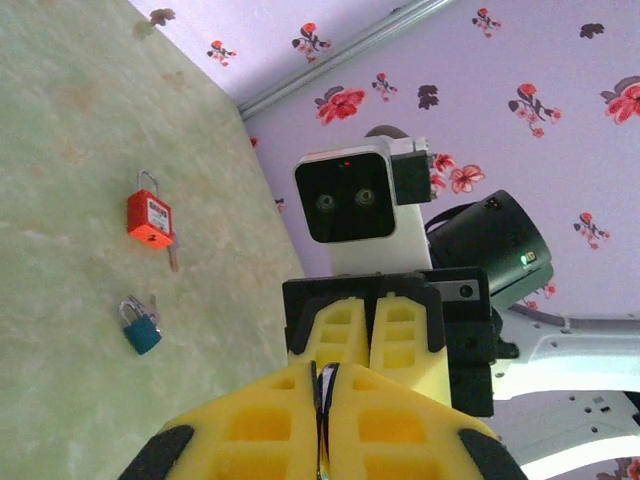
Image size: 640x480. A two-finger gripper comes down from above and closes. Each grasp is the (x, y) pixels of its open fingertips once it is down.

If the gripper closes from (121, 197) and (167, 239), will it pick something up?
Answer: Yes

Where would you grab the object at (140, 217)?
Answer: [[118, 186], [171, 257]]

